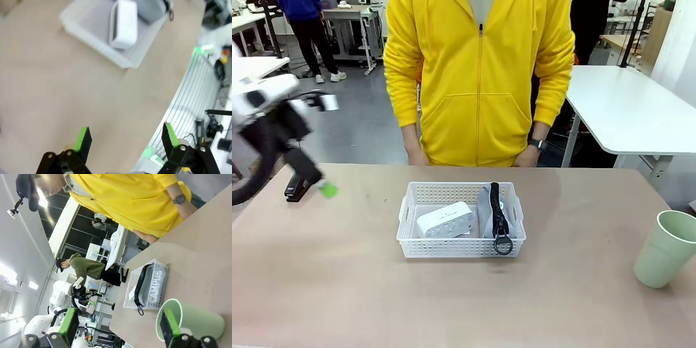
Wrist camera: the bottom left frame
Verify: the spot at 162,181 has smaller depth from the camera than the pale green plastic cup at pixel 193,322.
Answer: no
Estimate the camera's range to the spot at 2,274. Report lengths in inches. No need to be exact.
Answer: 121 in
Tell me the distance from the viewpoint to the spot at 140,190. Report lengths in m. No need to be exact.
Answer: 0.65 m
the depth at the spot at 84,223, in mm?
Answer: 5056 mm
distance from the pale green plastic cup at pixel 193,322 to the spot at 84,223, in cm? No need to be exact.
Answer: 512 cm
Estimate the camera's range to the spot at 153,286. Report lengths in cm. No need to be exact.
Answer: 61 cm
